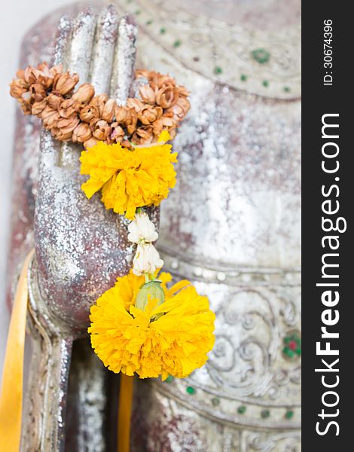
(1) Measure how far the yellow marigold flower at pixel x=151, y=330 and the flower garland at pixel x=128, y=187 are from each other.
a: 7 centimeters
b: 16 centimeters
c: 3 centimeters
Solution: a
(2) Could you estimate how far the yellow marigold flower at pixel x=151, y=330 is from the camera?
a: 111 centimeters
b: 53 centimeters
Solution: b
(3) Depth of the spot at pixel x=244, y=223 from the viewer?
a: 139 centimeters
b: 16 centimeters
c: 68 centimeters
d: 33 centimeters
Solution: c
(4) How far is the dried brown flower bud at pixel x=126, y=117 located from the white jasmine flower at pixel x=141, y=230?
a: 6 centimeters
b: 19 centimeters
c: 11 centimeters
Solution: a
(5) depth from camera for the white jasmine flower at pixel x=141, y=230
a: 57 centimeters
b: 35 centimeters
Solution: a
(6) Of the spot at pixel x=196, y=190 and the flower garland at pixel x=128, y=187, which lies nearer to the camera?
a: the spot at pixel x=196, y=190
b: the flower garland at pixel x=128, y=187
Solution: b
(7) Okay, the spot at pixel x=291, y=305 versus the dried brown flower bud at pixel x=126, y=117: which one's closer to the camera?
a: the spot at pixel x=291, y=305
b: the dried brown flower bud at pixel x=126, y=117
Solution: b
